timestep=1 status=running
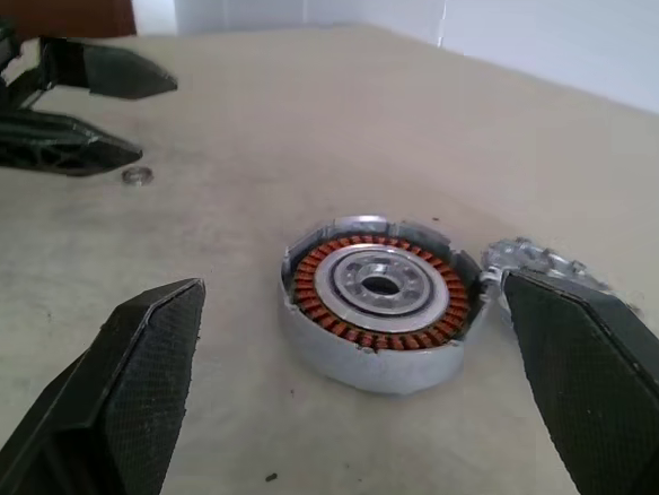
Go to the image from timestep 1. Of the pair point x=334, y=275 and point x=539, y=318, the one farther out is point x=334, y=275.
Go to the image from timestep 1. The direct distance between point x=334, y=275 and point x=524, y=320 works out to 11 cm.
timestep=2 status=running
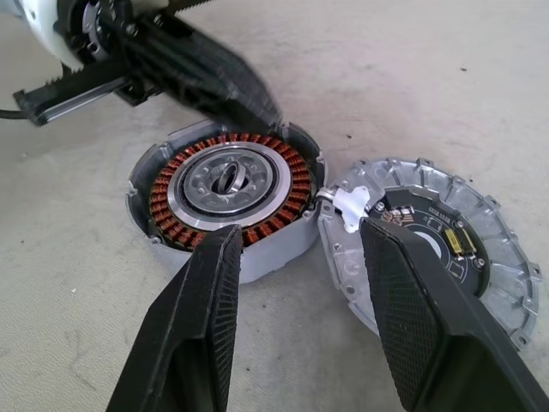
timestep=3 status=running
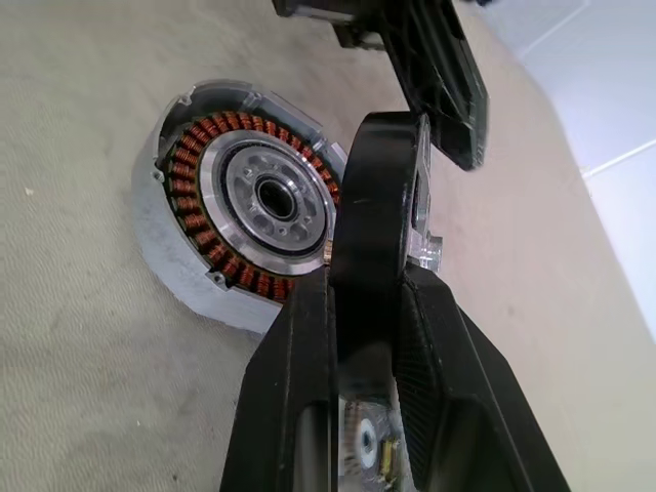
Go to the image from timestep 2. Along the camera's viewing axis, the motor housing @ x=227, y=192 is 16 cm out.
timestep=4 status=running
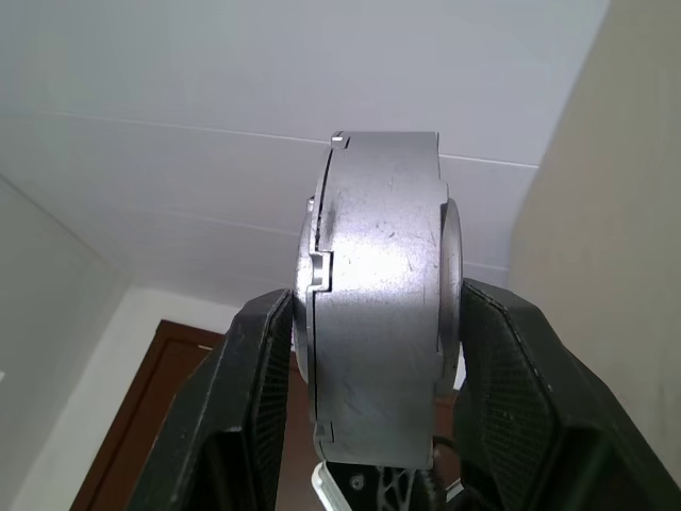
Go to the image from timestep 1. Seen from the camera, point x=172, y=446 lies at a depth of 8 cm.
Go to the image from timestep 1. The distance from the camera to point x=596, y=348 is 7 cm.
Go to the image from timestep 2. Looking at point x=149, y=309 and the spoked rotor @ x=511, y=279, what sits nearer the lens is point x=149, y=309.
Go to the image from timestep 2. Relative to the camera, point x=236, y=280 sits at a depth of 8 cm.
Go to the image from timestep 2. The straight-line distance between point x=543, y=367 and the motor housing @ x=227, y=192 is 14 cm.
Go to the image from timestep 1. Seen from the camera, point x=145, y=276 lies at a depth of 23 cm.
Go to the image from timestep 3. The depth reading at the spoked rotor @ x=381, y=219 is 8 cm.
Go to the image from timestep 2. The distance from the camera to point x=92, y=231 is 18 cm.
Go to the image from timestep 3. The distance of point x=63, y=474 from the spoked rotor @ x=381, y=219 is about 11 cm.
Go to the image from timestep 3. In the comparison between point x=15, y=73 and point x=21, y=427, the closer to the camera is point x=21, y=427.
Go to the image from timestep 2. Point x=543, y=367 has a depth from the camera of 12 cm.
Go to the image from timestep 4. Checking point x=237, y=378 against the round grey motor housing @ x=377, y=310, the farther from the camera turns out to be the round grey motor housing @ x=377, y=310.
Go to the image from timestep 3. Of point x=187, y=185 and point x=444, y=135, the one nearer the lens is point x=187, y=185.
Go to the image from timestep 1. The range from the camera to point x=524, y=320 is 9 cm.
